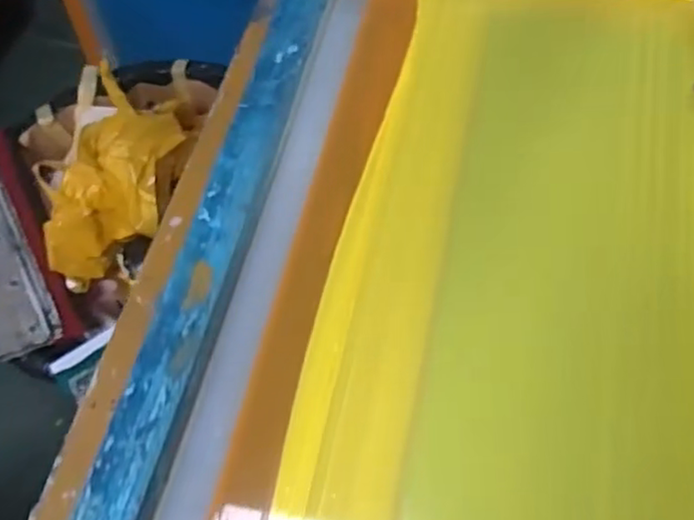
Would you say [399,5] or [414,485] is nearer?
[414,485]

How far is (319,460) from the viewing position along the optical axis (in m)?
0.495

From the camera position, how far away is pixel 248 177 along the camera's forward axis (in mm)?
547

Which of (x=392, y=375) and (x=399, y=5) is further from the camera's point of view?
(x=399, y=5)

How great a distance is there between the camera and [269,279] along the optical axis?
554 mm

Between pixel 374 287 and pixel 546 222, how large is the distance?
0.522 feet

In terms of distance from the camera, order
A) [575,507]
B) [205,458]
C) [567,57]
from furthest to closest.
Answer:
[567,57]
[205,458]
[575,507]

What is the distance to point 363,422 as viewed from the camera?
0.499 m

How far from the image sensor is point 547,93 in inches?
21.70

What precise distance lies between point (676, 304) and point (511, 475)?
0.192 metres

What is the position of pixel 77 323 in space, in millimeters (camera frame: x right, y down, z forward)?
(-349, 76, 916)

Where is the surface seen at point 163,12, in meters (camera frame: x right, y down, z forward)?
(-0.429, -0.595, 1.471)

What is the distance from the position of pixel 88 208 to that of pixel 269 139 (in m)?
0.399

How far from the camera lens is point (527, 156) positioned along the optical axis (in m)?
0.535

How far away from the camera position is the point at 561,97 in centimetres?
55.1

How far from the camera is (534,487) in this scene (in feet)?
1.545

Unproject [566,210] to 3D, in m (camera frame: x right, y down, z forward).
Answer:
(0.194, -0.043, 0.511)

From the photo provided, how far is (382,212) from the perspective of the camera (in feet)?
1.788

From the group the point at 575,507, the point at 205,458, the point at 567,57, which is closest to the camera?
the point at 575,507

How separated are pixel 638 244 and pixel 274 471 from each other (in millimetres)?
343

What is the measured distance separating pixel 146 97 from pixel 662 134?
0.867m

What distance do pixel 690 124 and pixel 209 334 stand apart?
0.465 metres

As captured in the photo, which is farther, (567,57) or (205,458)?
(567,57)
